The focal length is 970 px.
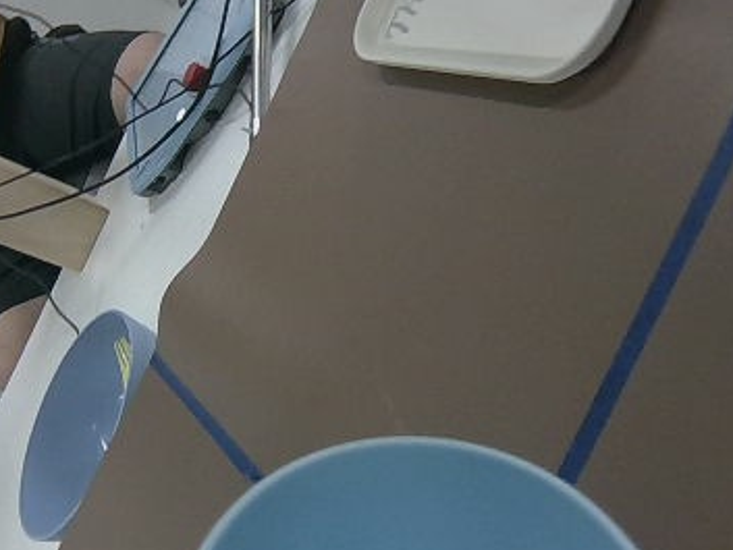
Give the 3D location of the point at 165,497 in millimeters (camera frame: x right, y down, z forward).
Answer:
(-124, 137, 591)

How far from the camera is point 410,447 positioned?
0.200 m

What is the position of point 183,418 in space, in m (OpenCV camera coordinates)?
(-0.116, 0.091, 0.612)

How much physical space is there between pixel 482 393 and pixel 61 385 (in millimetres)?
567

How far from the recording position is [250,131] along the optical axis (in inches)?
37.70

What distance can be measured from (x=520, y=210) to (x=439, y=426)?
0.327 feet

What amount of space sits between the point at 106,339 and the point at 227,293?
26.1 centimetres

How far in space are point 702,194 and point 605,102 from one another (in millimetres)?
75

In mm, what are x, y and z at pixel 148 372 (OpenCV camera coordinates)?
(-154, 69, 678)

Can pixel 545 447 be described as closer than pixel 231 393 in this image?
Yes

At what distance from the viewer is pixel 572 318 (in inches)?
14.75

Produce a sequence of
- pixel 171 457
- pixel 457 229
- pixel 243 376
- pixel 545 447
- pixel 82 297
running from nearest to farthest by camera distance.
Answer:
pixel 545 447 < pixel 457 229 < pixel 243 376 < pixel 171 457 < pixel 82 297

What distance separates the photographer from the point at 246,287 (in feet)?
1.988

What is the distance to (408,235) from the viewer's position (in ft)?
1.586

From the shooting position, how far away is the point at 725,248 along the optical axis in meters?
0.329

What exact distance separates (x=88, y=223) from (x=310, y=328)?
2.546ft

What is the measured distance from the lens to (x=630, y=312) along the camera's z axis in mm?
352

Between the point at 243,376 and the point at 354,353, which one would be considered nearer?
the point at 354,353

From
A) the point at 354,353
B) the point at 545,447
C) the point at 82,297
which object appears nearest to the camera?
the point at 545,447

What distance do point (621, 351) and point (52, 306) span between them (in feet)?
3.455

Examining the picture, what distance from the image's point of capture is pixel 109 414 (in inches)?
33.51

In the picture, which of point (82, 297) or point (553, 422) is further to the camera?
point (82, 297)

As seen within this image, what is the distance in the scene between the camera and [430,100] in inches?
20.21
